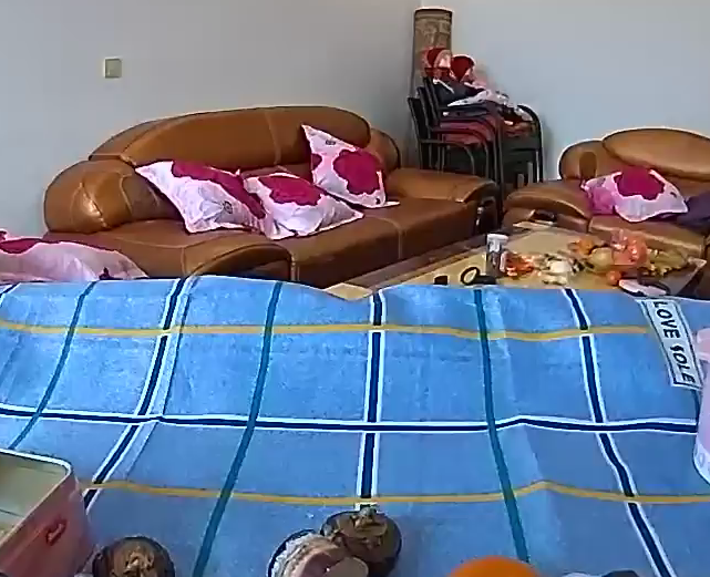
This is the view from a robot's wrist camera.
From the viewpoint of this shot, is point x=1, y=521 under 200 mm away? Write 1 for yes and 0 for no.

0

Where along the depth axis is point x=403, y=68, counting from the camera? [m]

Roughly 4.413 m from the viewpoint.

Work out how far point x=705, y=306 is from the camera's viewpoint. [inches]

It's about 20.2 in away.

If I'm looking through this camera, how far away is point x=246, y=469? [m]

Estimated at 0.383 m.

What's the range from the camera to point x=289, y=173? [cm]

About 307.0 cm from the camera.

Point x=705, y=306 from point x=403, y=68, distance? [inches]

It's about 164.4 in.

